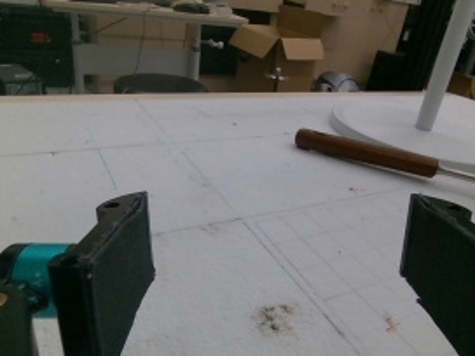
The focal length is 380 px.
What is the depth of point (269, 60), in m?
2.11
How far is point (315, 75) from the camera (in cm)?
261.4
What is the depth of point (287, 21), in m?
2.43
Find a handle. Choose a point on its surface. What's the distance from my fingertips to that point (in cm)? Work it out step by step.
Where the fingertips would meet: pixel (275, 220), depth ≈ 11.2 cm
Handle: pixel (339, 147), depth ≈ 34.0 cm
Forward = object depth - fingertip depth = 34.0 - 11.2 = 22.8 cm
Right of the fingertips ≈ 7.9 cm
Down from the fingertips ≈ -5.2 cm
Straight-line distance = √(forward² + right² + down²) = √(22.8² + 7.9² + (-5.2)²) = 24.7 cm
